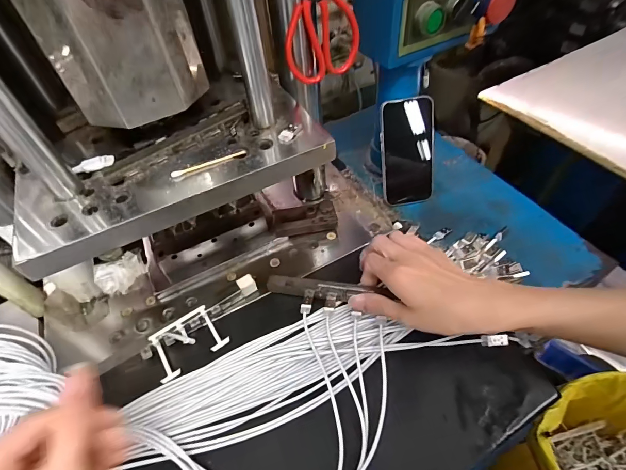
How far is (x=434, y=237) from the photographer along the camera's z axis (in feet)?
1.568

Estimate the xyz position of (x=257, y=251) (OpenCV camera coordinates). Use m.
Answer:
(-0.077, 0.023, 0.483)

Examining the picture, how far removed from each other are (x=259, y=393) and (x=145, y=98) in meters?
0.303

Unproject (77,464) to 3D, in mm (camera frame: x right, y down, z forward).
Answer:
(-145, 141, 213)

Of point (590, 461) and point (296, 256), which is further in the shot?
point (590, 461)

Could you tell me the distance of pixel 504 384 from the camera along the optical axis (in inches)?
13.95

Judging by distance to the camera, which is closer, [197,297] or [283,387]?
[283,387]

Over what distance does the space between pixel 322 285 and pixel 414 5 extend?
1.064 ft

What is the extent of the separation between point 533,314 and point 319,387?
8.58 inches

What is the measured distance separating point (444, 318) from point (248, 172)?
23.0 centimetres

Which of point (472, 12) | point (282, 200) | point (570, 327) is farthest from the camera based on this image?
point (282, 200)

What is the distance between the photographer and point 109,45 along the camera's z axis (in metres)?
0.253

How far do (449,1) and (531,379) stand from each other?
0.416m

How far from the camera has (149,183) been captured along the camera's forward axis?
12.17 inches

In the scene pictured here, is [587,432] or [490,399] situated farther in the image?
[587,432]

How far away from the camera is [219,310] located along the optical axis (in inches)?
16.81

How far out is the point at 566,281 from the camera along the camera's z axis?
42.4 cm

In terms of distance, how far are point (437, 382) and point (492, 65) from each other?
1.336m

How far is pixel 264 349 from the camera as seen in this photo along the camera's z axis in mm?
381

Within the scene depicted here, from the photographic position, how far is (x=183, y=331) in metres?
0.406

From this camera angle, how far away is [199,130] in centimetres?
34.0

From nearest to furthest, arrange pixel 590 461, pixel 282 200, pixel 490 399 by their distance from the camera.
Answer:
pixel 490 399
pixel 282 200
pixel 590 461

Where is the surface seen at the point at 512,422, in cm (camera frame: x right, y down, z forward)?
(19.3, 18.1, 33.6)
